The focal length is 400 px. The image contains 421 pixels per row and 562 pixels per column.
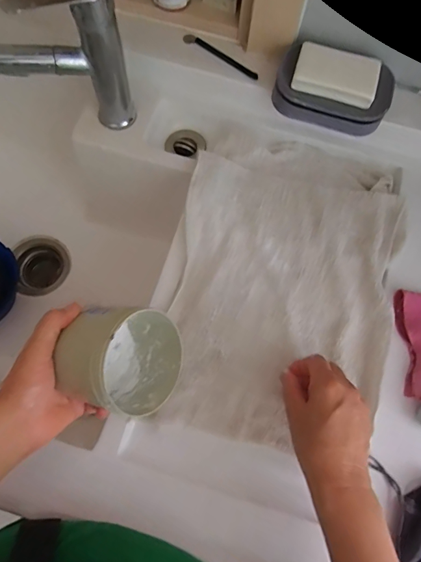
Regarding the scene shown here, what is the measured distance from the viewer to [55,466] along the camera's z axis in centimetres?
40.2

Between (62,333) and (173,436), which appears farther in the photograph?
(173,436)

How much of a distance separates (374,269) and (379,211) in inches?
3.41

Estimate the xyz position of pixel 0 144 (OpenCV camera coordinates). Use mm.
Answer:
(-426, -278, 808)

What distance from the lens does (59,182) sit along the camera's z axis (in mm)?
914

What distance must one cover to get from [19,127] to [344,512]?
879 millimetres

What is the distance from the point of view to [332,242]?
507 mm

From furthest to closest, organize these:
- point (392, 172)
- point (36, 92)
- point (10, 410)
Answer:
point (36, 92)
point (392, 172)
point (10, 410)

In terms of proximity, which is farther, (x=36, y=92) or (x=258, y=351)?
(x=36, y=92)

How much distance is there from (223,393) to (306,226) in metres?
0.24

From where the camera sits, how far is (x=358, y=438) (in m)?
0.36

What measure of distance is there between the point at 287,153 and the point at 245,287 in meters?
0.22

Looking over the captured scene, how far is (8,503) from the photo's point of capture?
1.255 ft

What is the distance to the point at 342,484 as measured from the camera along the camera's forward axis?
32.2 cm

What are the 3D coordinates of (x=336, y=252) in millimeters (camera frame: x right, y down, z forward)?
(161, -37, 505)

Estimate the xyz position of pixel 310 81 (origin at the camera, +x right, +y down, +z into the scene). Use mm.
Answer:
(125, -249, 496)

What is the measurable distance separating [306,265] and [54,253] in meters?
0.48

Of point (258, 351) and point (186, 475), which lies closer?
point (186, 475)

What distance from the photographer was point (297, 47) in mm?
511

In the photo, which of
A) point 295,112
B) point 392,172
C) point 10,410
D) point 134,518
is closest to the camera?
point 10,410

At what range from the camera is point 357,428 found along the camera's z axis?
359 millimetres

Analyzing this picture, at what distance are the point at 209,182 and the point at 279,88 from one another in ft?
0.48

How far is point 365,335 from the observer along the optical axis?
0.48 m
